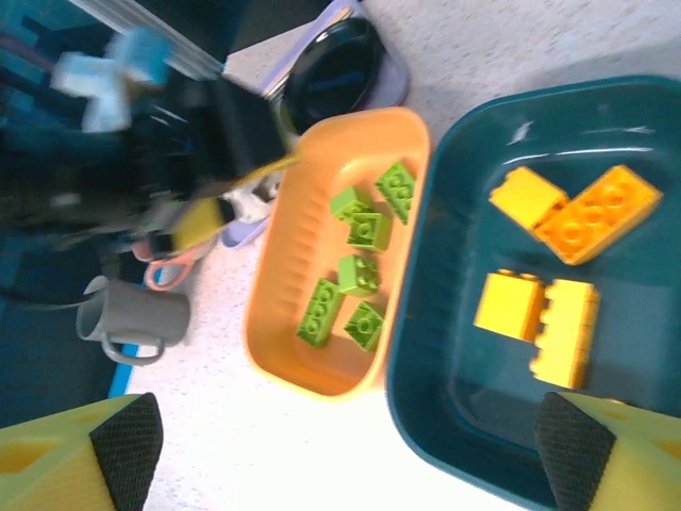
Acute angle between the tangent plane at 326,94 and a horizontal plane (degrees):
3 degrees
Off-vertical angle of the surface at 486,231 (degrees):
84 degrees
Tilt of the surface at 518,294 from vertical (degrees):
89 degrees
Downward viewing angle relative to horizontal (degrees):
47 degrees
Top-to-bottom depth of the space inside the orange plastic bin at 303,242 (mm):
62 mm
